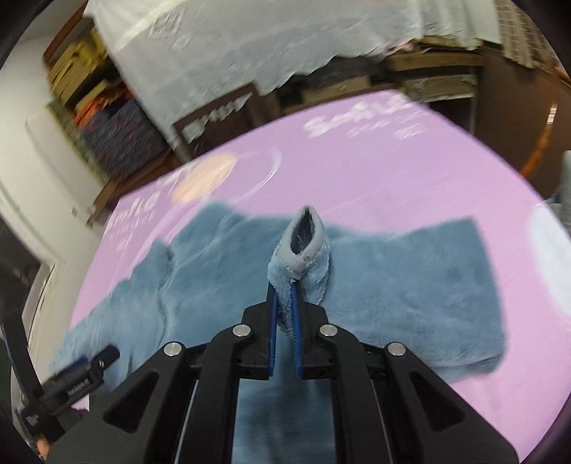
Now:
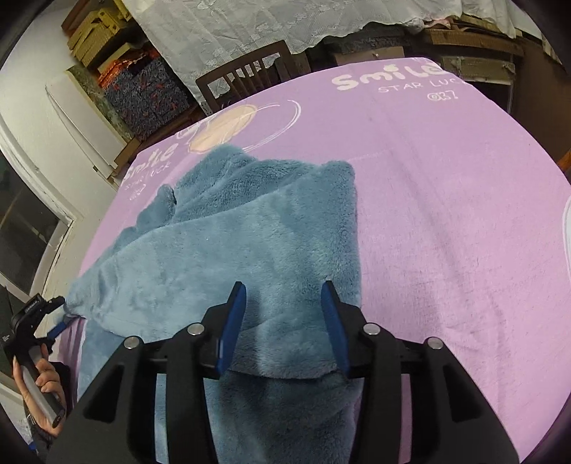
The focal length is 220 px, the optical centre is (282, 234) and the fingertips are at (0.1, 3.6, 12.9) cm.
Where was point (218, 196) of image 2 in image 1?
[216, 253]
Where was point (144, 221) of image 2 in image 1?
[141, 275]
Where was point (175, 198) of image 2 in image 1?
[171, 254]
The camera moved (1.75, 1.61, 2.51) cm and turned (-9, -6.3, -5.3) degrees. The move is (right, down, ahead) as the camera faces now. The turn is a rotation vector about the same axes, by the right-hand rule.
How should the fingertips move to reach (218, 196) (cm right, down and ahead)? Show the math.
Same point in image 1: (216, 253)
Lens distortion: small
Without the rotation = (216, 253) rotated by (9, 6.3, 5.3) degrees = (242, 213)
Parallax in x = 242 - 218 = 24 px
Pixels from centre = 242 - 282 = -40 px
Depth = (focal length · move right - pixels from centre · move ahead) / parallax = (220 · 1.75 - (-40) · 2.51) / 24 = (385 - (-100.4)) / 24 = 485.4 / 24 = 20.2 cm
Right of the camera ≈ -6.2 cm
Down from the camera ≈ -3.6 cm
Offset = (right, down, depth) - fingertips = (-6.2, -3.6, 20.2) - (0.1, 3.6, 12.9) = (-6.3, -7.2, 7.3) cm
If I closed now, would that point be between the fingertips? no
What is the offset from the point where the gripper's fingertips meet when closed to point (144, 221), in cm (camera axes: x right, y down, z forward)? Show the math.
Same point in image 1: (141, 275)
Lens distortion: too large to triangulate
Estimated depth ≈ 25.5 cm
Right of the camera ≈ -18.7 cm
Down from the camera ≈ -1.7 cm
Offset = (right, down, depth) - fingertips = (-18.7, -1.7, 25.5) - (0.1, 3.6, 12.9) = (-18.8, -5.3, 12.6) cm
If I closed now, would that point be between the fingertips? no
